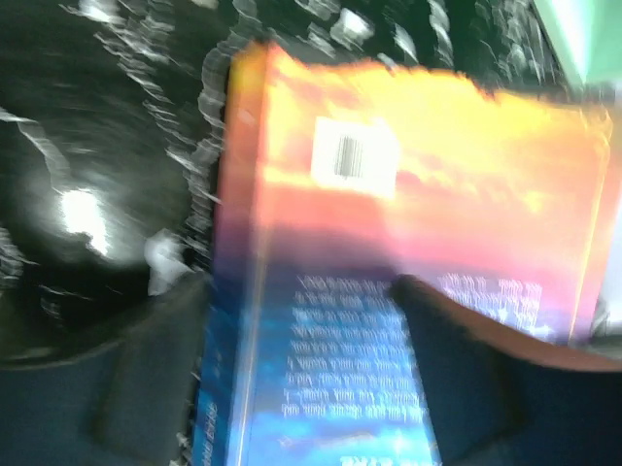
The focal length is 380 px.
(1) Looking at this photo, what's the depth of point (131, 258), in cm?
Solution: Approx. 13.8 cm.
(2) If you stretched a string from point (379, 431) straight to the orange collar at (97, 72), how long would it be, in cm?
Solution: There isn't an orange collar in this view.
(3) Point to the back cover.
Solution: (408, 174)
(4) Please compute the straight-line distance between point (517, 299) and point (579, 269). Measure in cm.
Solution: Approx. 2.9 cm.
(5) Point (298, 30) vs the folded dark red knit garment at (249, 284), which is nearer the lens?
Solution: There isn't a folded dark red knit garment in this view.
